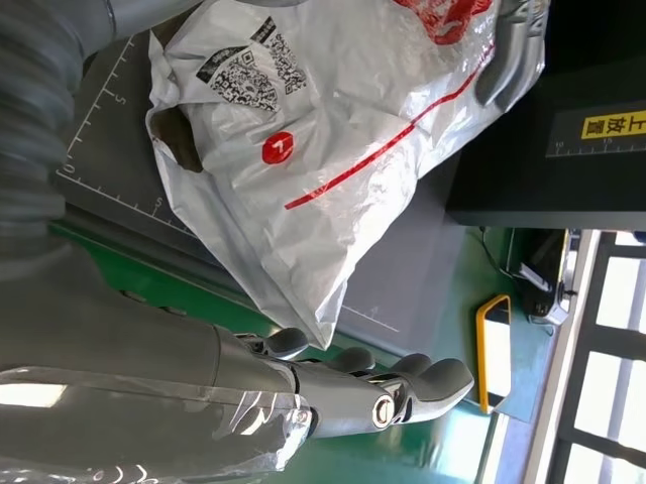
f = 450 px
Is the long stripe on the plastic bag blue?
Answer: No, the stripe on the bag is red.
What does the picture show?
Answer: Grey robotic hands are at a white plastic bag on a dark surface with ruler markings, above a green tabletop, with a yellow-edged device nearby.
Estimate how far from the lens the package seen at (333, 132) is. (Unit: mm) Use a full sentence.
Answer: The distance between the lens and the package seen at (333, 132) is 243 millimetres.
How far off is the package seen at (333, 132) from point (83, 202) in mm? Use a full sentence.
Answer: Going straight from point (83, 202) to the package seen at (333, 132) covers 131 millimetres.
